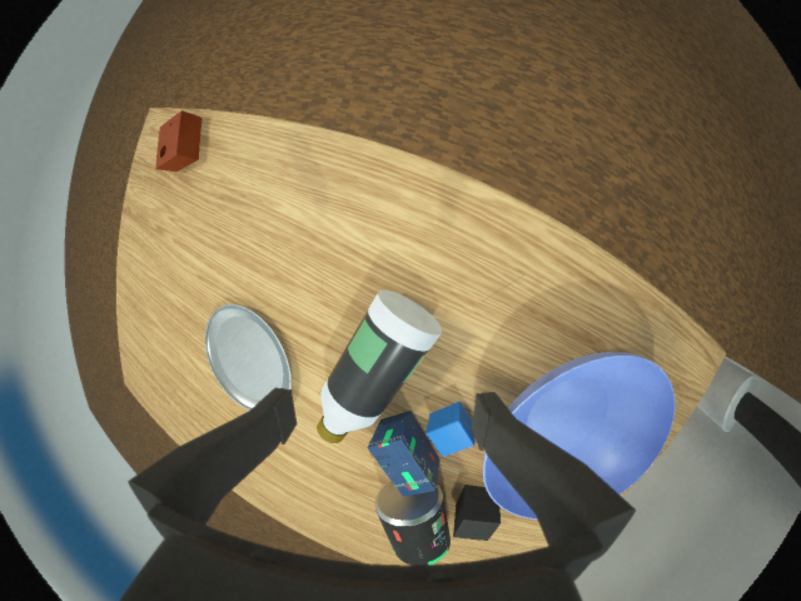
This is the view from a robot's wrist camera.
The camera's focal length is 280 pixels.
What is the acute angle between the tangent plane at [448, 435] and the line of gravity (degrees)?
90 deg
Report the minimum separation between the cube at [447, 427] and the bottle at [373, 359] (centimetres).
4.2 centimeters
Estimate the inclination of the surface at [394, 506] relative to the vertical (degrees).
0 deg
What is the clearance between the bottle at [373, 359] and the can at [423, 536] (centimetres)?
8.0 centimeters
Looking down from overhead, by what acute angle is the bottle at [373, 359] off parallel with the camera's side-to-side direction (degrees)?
58 deg
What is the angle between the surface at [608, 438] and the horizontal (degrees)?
39 deg
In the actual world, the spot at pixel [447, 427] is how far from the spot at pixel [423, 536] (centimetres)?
13.4 centimeters
